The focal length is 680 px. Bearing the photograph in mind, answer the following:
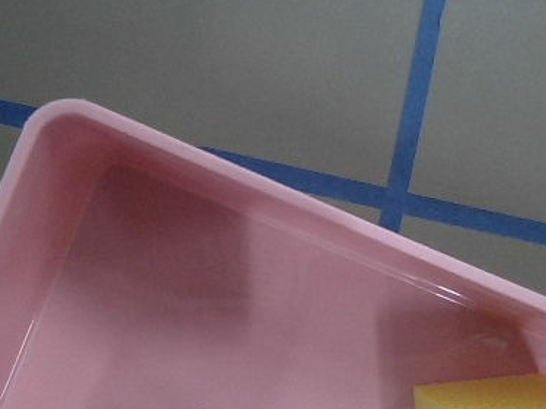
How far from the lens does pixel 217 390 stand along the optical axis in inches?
11.50

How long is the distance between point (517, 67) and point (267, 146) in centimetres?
11.8

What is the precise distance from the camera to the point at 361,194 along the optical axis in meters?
0.299

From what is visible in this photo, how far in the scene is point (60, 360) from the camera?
0.933ft

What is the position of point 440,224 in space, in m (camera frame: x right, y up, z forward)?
(0.074, -0.009, 0.303)

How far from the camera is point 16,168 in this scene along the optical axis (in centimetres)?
18.1

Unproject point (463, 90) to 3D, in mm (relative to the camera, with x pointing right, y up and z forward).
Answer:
(84, 50, 303)

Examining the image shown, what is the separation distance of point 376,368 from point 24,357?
15.3 centimetres

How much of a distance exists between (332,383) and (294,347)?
0.93 inches

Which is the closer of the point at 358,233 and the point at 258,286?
the point at 358,233

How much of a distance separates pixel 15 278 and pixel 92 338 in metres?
0.063

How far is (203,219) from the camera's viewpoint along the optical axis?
0.290 meters

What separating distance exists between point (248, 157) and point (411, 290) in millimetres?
93

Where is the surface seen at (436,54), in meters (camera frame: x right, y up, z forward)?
(0.072, 0.066, 0.301)

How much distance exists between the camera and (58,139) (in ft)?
0.673

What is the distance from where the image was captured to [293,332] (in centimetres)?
29.6

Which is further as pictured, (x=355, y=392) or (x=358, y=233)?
(x=355, y=392)

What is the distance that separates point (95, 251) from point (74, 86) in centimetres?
7.0

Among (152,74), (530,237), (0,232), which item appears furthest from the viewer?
(530,237)

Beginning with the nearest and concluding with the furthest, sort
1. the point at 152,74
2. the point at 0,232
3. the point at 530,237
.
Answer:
the point at 0,232 → the point at 152,74 → the point at 530,237

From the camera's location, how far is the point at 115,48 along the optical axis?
0.285 m

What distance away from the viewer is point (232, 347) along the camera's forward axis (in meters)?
0.293

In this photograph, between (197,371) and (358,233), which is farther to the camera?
(197,371)
